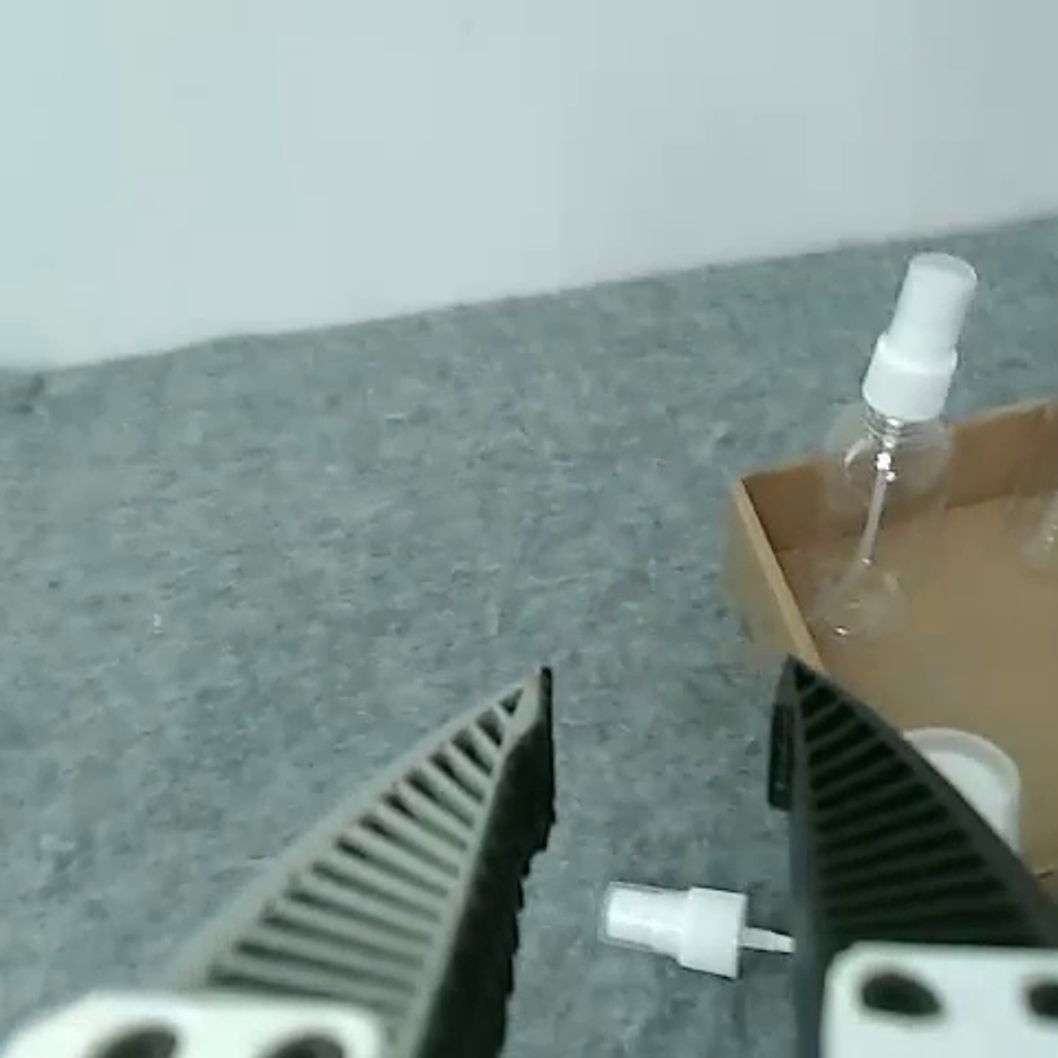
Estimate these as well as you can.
what is distance of the bottle at x=889, y=441 to the camera
Answer in a sentence.

I'd say 27.5 cm.

Looking at the picture, what's the actual width of the bottle at x=889, y=441? Tell me briefly.

The bottle at x=889, y=441: about 3.5 cm.

